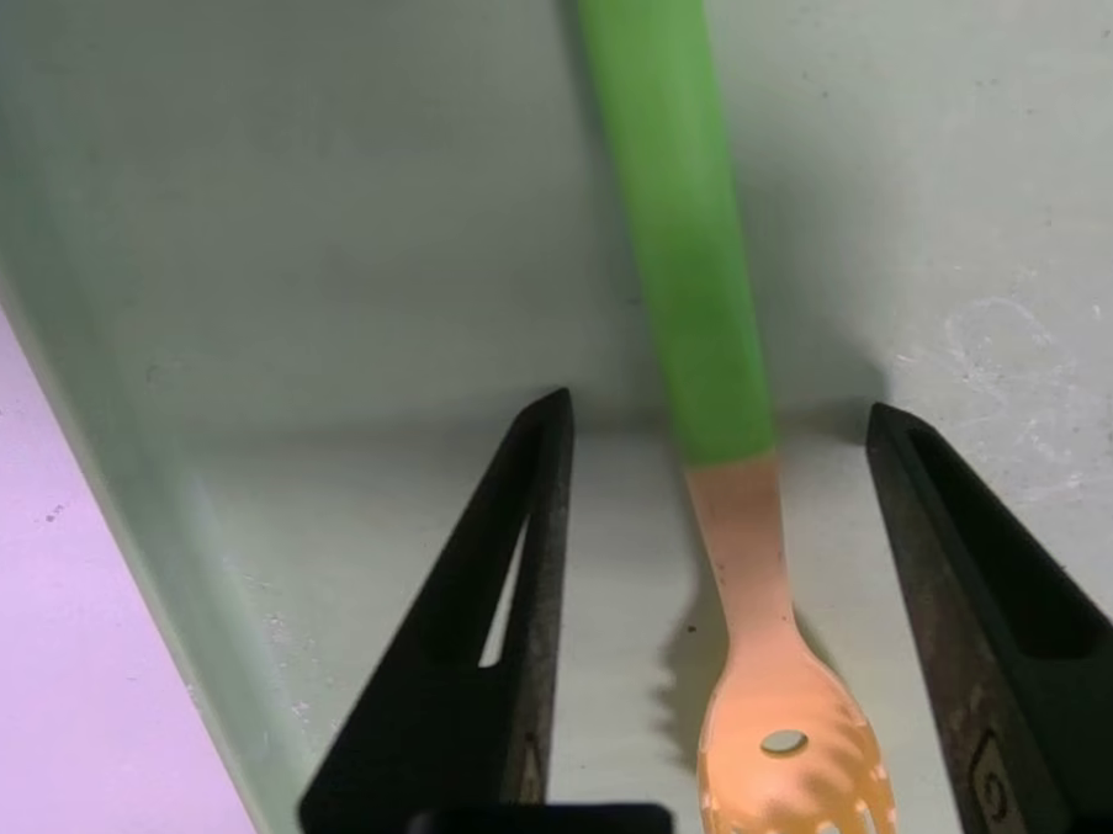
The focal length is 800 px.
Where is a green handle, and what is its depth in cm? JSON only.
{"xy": [648, 51], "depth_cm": 9.1}
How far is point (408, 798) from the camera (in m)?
0.071
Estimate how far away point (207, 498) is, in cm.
13.2
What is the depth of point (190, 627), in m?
0.146
